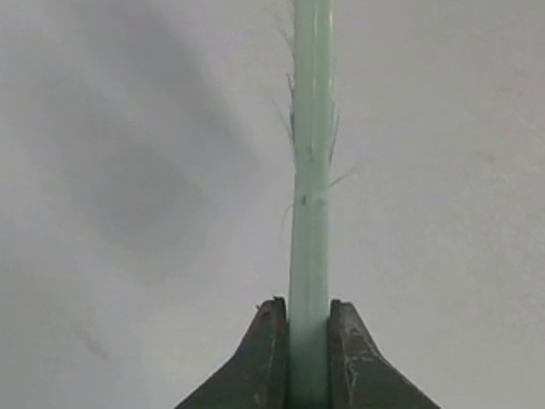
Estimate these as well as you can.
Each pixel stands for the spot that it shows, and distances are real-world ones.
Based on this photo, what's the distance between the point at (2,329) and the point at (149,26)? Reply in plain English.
Around 18.3 cm, point to point.
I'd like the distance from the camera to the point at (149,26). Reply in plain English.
About 37.3 cm.
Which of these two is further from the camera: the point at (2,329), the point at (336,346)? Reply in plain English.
I'd go with the point at (2,329).
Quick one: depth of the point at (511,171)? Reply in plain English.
It's 36.1 cm away.
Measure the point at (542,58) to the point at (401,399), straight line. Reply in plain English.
Roughly 32.5 cm in a straight line.
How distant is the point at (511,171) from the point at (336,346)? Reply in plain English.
Best guess: 27.8 cm.
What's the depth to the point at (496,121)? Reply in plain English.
It's 36.3 cm away.
